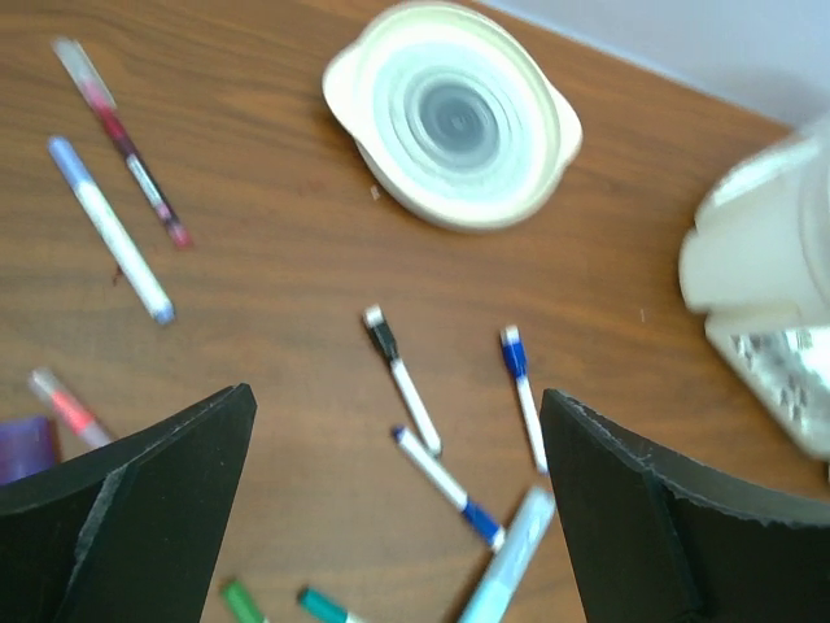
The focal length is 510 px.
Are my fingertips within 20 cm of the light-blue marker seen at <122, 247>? nope
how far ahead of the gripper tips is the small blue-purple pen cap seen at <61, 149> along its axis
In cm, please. 18.9 cm
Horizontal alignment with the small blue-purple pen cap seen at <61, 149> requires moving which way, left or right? left
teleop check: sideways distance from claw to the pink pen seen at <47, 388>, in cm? 19.5 cm to the left
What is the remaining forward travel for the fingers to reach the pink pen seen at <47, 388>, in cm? 7.2 cm
